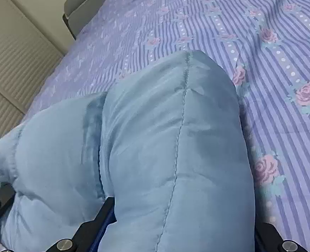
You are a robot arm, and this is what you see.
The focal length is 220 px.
Question: distance from camera to the surface at (294, 166) (mm)? Format: JSON
Answer: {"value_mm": 97}

Question: What distance is the pants at (175, 168) from the camera at (mm)? Format: JSON
Answer: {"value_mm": 92}

Question: How far away does the surface at (244, 126) sit from the point where this was shot (mm)? Format: JSON
Answer: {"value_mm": 135}

Question: Is the distance from the camera to the surface at (77, 28) greater than the distance to the surface at (192, 244)? Format: JSON
Answer: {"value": true}

